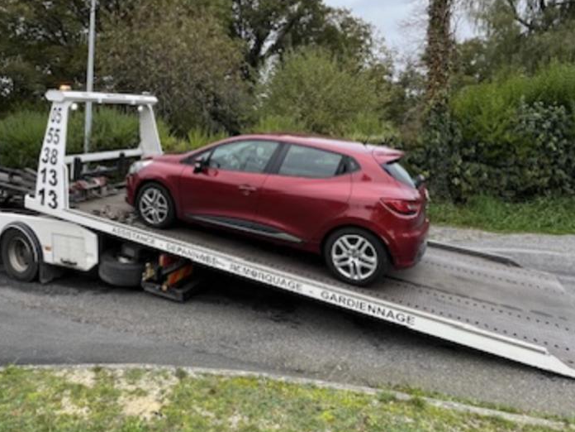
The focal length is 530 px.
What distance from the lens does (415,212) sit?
5428 mm

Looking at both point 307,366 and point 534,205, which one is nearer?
point 307,366

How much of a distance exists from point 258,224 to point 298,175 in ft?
2.30

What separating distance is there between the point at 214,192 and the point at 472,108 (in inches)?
338

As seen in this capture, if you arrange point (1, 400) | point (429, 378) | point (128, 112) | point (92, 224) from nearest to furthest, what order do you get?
point (1, 400), point (429, 378), point (92, 224), point (128, 112)

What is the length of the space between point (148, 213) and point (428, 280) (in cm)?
341

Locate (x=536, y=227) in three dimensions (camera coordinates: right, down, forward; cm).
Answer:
(506, 23, 1157)

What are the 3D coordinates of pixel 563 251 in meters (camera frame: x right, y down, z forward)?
(4.68, 0.60, 9.72)

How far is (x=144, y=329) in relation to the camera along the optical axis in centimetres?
556

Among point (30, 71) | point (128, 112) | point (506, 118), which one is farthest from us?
point (30, 71)

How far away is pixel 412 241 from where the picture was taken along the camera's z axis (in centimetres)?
544

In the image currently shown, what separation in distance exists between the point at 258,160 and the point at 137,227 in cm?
168

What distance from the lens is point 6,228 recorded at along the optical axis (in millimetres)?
7066

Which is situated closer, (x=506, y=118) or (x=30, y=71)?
(x=506, y=118)

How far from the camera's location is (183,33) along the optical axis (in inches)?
701

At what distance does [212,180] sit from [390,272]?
2.29 m

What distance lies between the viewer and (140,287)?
681 cm

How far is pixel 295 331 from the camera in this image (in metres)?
5.75

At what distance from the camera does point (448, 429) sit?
12.3 feet

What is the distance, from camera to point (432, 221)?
12234mm

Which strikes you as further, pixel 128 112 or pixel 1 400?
pixel 128 112

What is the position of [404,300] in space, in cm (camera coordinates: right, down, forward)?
(114, 84, 543)

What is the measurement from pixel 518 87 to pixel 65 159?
1023 centimetres
